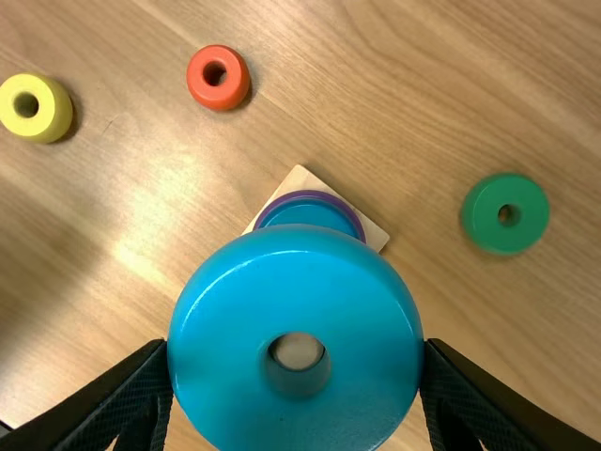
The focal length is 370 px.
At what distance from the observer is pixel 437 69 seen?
0.262 metres

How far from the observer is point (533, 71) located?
259 millimetres

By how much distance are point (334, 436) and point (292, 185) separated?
19.0 cm

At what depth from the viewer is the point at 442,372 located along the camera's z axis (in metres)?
0.080

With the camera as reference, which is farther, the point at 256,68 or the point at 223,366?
the point at 256,68

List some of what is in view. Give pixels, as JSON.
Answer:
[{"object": "purple ring", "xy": [315, 195]}, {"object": "green ring", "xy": [505, 212]}, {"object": "light blue ring", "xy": [300, 281]}]

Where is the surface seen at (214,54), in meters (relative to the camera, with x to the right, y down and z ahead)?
(-0.055, -0.118, 0.247)

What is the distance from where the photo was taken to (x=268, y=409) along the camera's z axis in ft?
0.281

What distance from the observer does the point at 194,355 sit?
0.084 meters

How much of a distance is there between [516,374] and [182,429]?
0.271 meters

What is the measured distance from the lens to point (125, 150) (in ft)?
0.904

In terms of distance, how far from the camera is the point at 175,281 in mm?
285

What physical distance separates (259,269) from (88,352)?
0.922 feet

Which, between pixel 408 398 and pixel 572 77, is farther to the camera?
pixel 572 77

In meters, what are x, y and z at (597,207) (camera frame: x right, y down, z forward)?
(0.226, -0.015, 0.268)

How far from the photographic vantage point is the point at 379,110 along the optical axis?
0.266 metres

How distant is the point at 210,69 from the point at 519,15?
0.222 metres

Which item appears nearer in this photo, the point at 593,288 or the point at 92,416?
the point at 92,416
